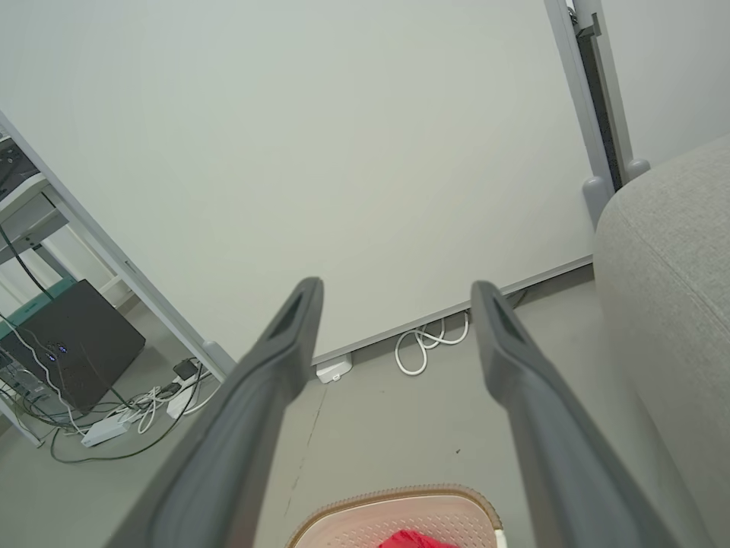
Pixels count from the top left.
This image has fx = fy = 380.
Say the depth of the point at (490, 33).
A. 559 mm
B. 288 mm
A
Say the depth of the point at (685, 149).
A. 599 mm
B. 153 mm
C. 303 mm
A
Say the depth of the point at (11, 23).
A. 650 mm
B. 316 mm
A
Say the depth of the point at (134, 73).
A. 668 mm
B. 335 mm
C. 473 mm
A
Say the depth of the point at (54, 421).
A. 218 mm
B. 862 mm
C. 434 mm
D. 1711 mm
D
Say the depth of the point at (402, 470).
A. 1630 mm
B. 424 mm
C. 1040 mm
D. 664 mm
D
